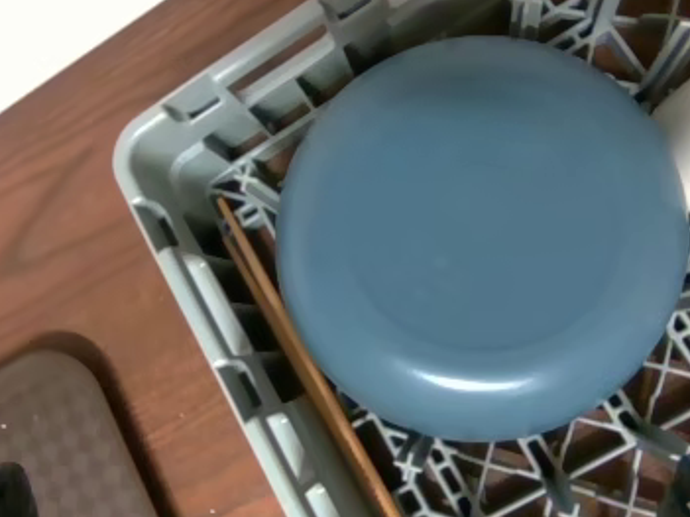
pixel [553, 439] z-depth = 13.7 inches
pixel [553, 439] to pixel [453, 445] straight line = 2.1 inches
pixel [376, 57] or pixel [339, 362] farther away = pixel [376, 57]
